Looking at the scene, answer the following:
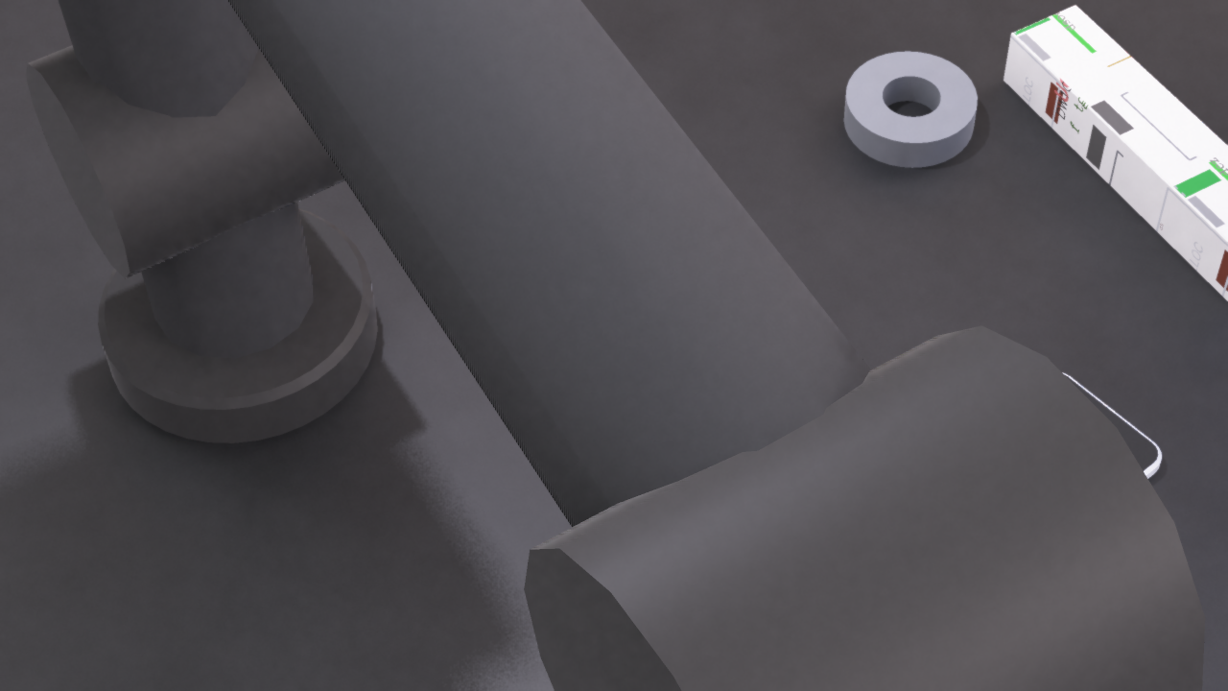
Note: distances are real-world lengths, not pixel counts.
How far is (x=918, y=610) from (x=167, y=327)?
2.207ft

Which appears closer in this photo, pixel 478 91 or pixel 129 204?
pixel 478 91

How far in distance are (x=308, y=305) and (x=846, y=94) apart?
0.32 m

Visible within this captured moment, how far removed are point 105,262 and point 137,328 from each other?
9.0 cm

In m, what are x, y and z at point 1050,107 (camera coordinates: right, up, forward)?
(0.239, 0.131, 1.174)

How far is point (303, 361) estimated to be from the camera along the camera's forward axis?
41.07 inches

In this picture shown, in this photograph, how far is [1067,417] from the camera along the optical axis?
459mm

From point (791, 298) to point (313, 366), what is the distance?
57.2 centimetres

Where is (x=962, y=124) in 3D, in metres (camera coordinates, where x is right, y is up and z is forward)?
(0.189, 0.120, 1.159)

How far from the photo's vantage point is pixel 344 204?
115.7cm

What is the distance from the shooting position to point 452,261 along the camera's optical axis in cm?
52.3

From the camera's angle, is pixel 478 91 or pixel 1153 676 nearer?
pixel 1153 676

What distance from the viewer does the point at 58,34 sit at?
1.25 m

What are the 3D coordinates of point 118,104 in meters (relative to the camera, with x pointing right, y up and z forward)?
(-0.213, 0.104, 0.918)

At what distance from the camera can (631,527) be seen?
45.3cm

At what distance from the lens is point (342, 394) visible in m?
1.06

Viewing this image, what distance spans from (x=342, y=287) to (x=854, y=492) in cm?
65.5

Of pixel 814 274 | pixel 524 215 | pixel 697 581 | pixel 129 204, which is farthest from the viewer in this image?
pixel 814 274

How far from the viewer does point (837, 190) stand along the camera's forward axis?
115.6 cm

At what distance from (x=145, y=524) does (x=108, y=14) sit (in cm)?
26.5

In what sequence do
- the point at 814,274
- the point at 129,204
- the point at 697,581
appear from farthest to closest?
the point at 814,274 > the point at 129,204 > the point at 697,581

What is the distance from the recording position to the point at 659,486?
0.47 meters
